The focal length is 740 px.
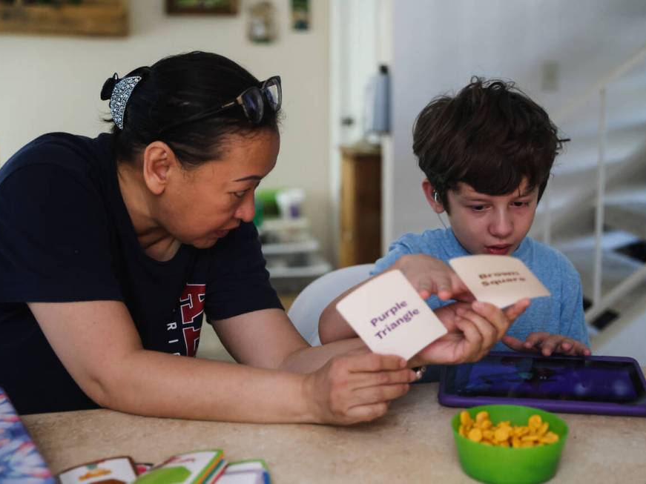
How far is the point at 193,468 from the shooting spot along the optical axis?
80cm

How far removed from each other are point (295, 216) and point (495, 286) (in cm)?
401

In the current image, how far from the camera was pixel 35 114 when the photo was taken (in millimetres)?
4803

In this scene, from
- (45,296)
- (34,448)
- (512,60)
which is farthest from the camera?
(512,60)

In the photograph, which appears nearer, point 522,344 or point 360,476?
point 360,476

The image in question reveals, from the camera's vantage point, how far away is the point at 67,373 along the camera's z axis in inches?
47.0

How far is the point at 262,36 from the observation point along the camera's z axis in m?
4.94

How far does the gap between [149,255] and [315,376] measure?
1.38 ft

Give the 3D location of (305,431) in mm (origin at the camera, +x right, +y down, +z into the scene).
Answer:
(-23, 252, 984)

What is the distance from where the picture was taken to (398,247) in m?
1.47

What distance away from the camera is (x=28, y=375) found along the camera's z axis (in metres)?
1.18

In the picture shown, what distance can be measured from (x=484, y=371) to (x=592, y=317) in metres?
2.20

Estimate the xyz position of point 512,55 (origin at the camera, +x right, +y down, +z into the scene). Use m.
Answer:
(0.94, -0.93, 3.65)

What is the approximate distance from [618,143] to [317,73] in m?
2.10

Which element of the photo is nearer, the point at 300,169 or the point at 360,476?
the point at 360,476

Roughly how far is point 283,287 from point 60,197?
371 centimetres

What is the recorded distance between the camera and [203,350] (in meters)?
3.67

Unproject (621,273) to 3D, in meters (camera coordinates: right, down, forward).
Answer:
(1.43, 0.15, 3.54)

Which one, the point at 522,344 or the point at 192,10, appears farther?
the point at 192,10

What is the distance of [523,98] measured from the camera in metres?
1.45

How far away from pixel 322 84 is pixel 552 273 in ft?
12.6

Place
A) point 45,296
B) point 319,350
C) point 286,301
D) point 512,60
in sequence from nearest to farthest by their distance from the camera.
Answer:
point 45,296
point 319,350
point 512,60
point 286,301

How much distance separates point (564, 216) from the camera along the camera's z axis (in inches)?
151
